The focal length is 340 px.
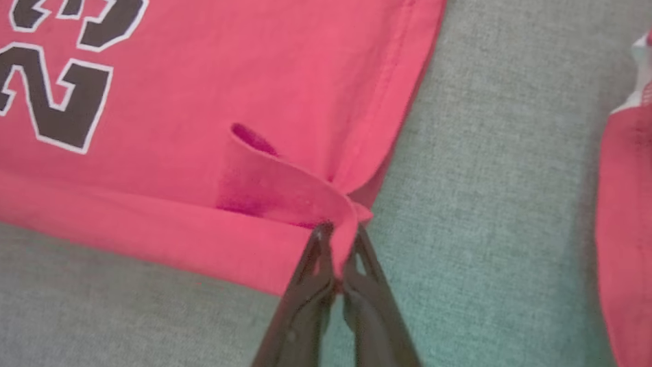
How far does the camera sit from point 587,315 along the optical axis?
0.396 ft

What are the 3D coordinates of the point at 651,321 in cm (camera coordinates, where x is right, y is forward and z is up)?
(9.6, 9.1, -4.0)

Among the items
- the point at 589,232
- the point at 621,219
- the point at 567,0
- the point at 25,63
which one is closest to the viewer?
the point at 621,219

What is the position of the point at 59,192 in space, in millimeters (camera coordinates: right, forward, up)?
(-104, 131, -3)

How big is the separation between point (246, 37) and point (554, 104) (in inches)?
5.40

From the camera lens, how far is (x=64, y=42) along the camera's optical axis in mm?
171

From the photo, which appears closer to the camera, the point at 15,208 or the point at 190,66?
the point at 15,208

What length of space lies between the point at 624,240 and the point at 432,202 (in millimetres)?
62

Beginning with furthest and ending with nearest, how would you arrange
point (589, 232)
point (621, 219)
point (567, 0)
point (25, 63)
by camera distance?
point (25, 63), point (567, 0), point (589, 232), point (621, 219)

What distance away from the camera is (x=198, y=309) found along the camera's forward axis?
0.141m

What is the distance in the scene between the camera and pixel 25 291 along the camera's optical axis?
15.6 cm

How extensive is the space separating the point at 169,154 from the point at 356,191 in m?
0.085

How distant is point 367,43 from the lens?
0.147 meters

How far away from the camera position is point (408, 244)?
0.437 feet

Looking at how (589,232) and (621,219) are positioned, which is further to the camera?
(589,232)

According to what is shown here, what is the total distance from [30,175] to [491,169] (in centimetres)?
20.4

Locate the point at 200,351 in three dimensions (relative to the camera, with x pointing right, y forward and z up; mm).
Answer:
(-53, 138, -71)

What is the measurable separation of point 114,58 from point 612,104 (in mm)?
222

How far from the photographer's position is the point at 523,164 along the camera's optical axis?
0.440 feet

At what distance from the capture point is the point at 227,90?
155 mm

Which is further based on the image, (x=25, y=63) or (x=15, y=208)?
(x=25, y=63)

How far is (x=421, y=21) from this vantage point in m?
0.148

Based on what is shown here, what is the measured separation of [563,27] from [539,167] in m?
0.065
